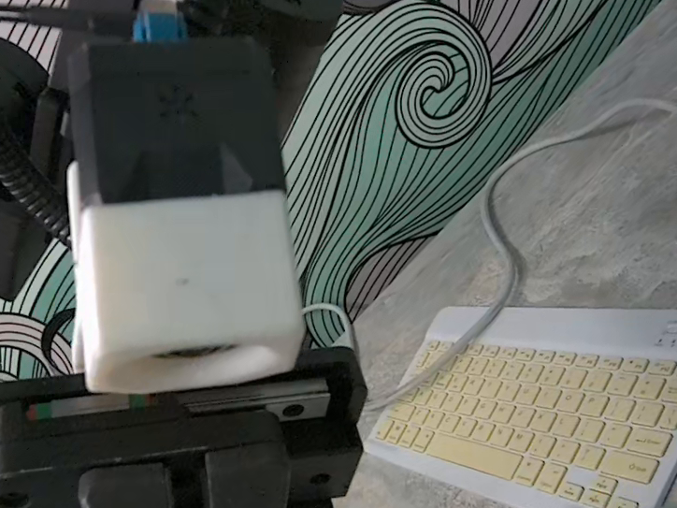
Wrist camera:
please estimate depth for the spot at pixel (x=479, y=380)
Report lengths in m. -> About 0.519 metres.
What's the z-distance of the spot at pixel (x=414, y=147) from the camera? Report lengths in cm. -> About 74.8 centimetres.
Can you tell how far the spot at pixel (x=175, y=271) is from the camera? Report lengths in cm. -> About 9.3 centimetres.
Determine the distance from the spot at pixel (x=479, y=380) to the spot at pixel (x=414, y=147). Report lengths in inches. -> About 12.0 inches.
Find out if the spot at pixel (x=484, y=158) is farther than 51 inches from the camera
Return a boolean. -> False
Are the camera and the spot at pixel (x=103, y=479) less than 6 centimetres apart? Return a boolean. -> False
